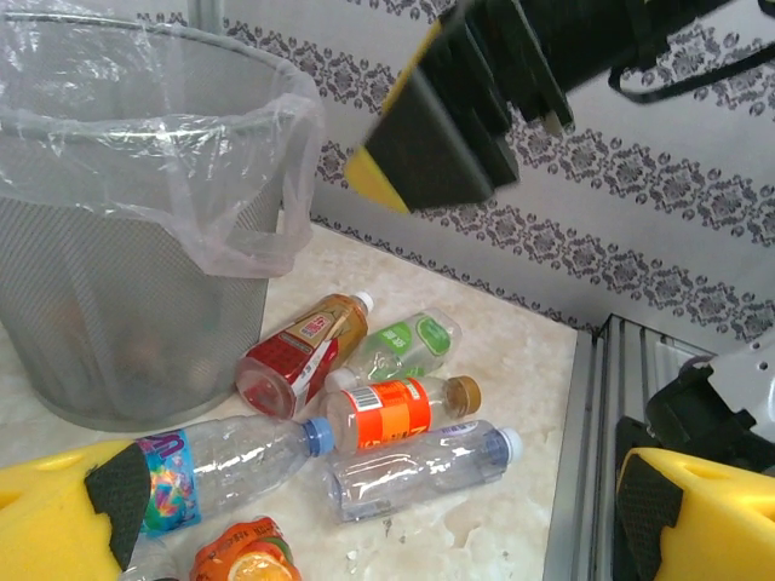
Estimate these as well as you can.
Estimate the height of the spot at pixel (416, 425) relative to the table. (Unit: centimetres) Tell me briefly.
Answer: It's 4.4 centimeters up.
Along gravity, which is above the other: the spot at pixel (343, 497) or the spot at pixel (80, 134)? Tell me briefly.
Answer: The spot at pixel (80, 134) is higher.
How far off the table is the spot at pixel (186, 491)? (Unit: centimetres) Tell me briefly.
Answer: Its height is 5.8 centimeters.
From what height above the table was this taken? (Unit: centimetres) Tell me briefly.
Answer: The camera is at 37.9 centimeters.
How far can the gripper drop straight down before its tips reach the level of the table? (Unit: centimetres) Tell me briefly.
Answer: The tips are 29.7 centimeters up.
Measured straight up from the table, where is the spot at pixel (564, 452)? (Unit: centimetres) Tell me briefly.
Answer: It's 0.0 centimeters up.
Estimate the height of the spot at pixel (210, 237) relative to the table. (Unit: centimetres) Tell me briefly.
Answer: It's 21.8 centimeters up.
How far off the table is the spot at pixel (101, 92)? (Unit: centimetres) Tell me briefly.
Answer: Its height is 21.9 centimeters.
